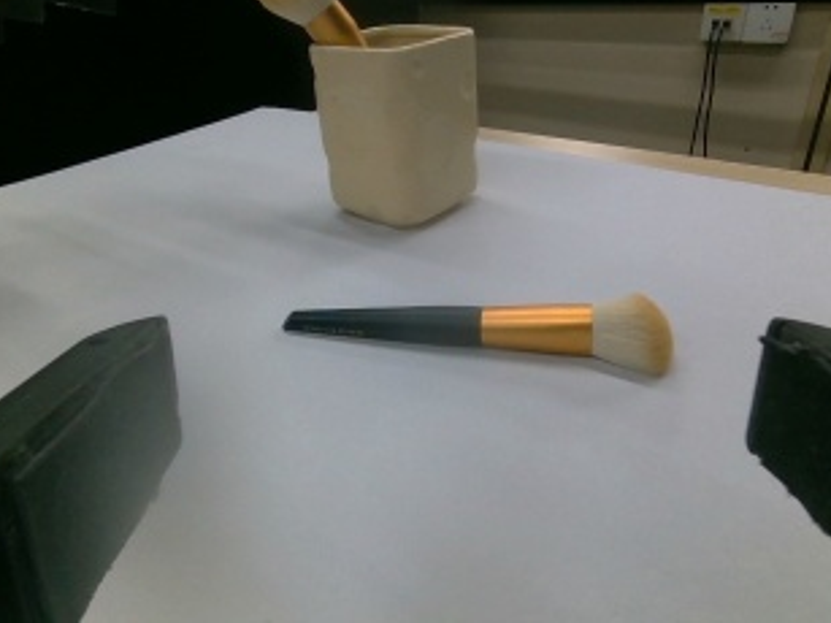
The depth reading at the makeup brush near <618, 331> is 23.5 cm.
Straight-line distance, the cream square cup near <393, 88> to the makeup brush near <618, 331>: 18.0 cm.
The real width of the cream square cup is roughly 9.8 cm.
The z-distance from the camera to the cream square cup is 32.2 cm.
